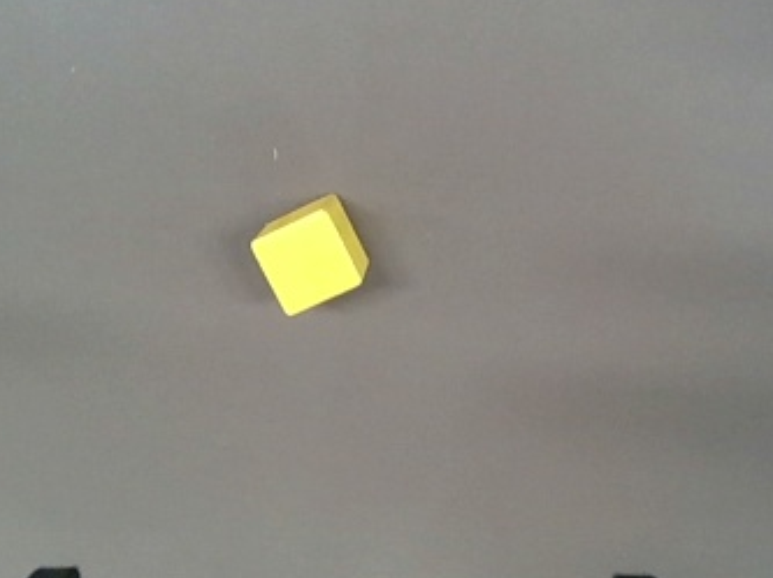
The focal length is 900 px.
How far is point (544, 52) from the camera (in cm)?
53.0
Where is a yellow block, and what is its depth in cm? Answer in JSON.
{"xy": [312, 256], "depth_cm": 51.2}
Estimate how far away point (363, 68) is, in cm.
53.7
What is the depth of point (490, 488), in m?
0.60
